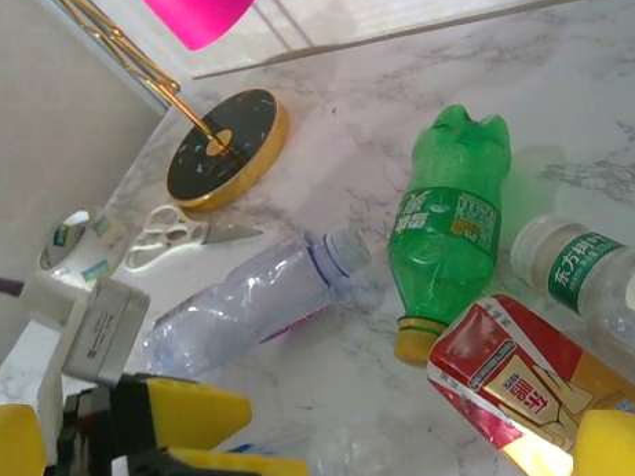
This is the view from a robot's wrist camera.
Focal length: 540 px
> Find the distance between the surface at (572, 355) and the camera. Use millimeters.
About 230 mm from the camera.
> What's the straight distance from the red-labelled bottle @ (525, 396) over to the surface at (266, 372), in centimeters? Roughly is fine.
Roughly 21 cm.
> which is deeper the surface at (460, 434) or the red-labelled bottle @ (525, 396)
The surface at (460, 434) lies farther out.
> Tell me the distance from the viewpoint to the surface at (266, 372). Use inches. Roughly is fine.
Close to 15 in.
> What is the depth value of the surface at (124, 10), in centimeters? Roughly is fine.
The surface at (124, 10) sits about 70 cm away.
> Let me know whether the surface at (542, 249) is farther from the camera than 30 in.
no
